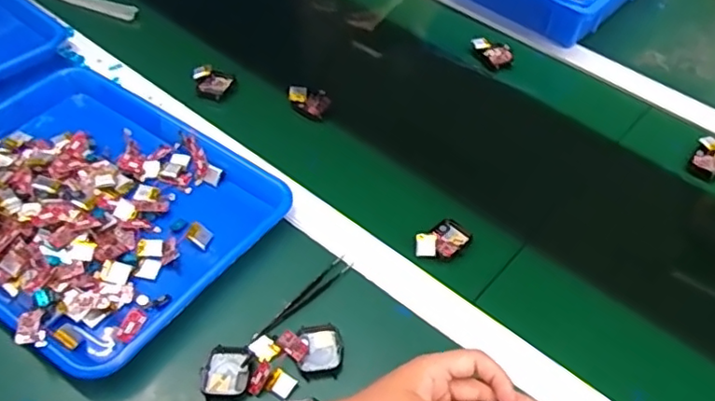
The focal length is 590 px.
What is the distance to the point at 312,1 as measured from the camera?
1.286 m

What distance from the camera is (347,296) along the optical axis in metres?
0.535

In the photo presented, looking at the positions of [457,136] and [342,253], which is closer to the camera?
[342,253]

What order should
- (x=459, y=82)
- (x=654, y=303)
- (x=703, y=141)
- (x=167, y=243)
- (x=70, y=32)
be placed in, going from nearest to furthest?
(x=167, y=243) < (x=703, y=141) < (x=70, y=32) < (x=654, y=303) < (x=459, y=82)

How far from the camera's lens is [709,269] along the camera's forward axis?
104.1cm

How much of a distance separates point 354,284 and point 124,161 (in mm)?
258

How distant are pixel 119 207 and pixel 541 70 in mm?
570

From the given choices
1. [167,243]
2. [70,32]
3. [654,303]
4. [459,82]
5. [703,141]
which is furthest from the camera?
[459,82]

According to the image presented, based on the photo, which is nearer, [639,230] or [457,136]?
[639,230]

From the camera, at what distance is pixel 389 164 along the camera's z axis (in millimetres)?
768

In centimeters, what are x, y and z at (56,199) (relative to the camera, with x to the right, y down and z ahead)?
(-27.4, 0.1, 56.5)

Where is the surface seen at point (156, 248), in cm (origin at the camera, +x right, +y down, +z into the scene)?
(-18.2, 4.5, 55.0)

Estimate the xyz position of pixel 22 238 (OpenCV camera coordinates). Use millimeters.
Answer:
(-285, 34, 527)

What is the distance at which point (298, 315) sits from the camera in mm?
519

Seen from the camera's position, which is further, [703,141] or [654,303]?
[654,303]

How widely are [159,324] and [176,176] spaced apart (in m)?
0.178

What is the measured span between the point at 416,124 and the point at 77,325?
37.74 inches

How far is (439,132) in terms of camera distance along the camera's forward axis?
4.343 feet

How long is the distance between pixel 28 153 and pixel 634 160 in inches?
39.26

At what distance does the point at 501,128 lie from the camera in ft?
4.021

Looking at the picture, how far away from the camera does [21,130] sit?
25.90 inches

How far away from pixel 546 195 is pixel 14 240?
990 mm

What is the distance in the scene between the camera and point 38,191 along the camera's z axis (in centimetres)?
56.7
